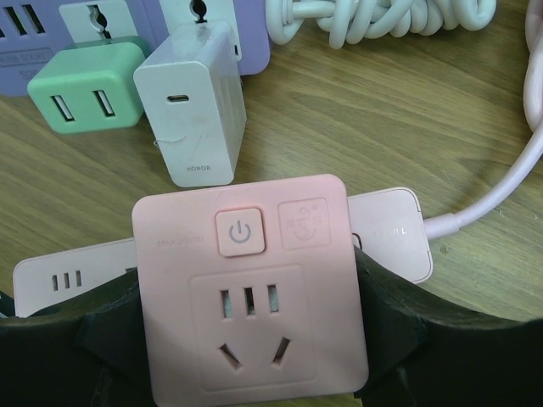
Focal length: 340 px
Q: Say which is nearer to the lens: point <120, 281> or point <37, 391>.
A: Point <37, 391>
Q: Would point <232, 143> be more than 7 cm from the camera in this shot? (Y/N)
A: Y
Q: Looking at this photo, what's the depth of point <46, 214>?
A: 18.5 cm
Q: Kindly provide the distance between point <232, 143> and point <318, 385>.
A: 10.3 cm
